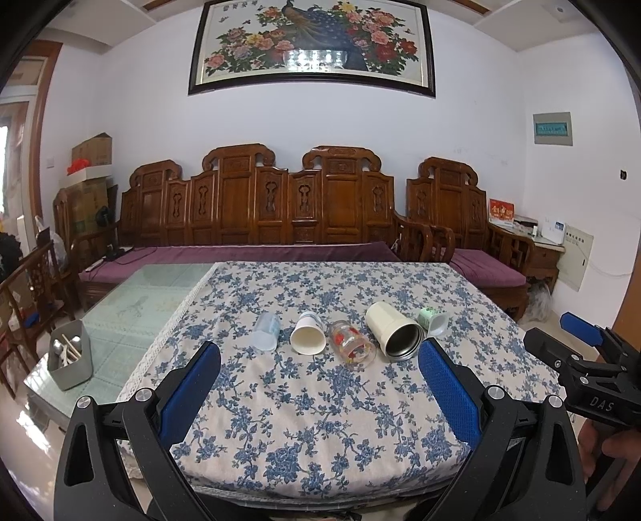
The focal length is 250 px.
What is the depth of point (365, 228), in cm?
157.9
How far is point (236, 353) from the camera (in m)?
0.475
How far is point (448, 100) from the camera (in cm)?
133.5
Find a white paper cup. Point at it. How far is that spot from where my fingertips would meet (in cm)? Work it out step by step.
Where the fingertips would meet: pixel (319, 336), depth ≈ 13.1 cm
White paper cup: pixel (308, 339), depth ≈ 48.2 cm
Ahead = object depth - fingertip depth = 48.2 - 13.1 = 35.1 cm
Right of the fingertips ≈ -2.3 cm
Down from the fingertips ≈ 9.9 cm
Total distance = √(ahead² + right² + down²) = √(35.1² + (-2.3)² + 9.9²) = 36.5 cm
